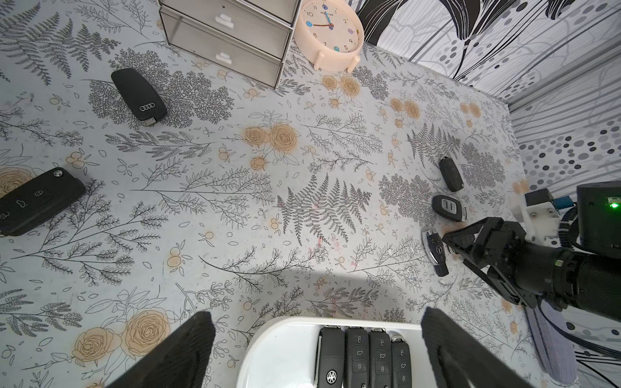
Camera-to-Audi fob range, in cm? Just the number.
24.9

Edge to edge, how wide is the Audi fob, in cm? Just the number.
3.4

